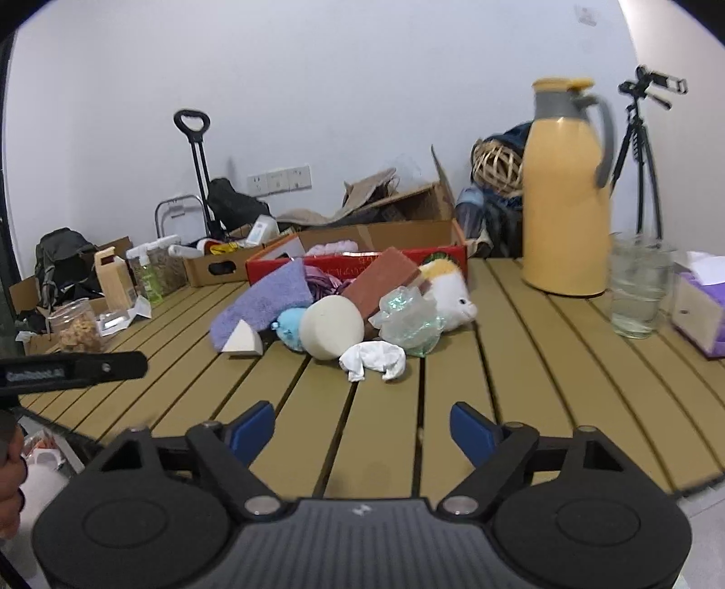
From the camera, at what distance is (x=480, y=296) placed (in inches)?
17.53

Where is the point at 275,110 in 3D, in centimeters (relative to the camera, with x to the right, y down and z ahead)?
(-33.1, -80.7, 103.6)

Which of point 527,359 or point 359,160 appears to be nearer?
point 527,359

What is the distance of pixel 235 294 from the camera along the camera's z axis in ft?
1.963

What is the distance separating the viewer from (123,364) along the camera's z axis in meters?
0.166

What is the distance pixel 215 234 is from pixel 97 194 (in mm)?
1013

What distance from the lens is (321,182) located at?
114.3 centimetres

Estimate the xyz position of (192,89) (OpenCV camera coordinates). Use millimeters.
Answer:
(-713, -989, 1005)

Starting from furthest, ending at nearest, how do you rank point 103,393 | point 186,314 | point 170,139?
point 170,139 > point 186,314 > point 103,393

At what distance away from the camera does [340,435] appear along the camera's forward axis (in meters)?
0.246

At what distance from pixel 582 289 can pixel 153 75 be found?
68.75 inches

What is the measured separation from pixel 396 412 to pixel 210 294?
508 millimetres

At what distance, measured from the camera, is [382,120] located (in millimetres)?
1010

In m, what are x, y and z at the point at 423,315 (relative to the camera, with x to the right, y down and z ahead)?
(0.056, -0.011, 0.314)

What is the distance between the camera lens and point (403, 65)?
0.906m

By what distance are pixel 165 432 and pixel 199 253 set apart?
1.772 feet

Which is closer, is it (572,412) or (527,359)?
(572,412)

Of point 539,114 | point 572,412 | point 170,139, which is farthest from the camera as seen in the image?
point 170,139

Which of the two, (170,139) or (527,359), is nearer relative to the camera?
(527,359)

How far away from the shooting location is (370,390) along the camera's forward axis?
0.287m

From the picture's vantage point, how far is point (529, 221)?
1.412 ft

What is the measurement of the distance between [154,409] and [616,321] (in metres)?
0.514

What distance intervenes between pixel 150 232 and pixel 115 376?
1507 millimetres
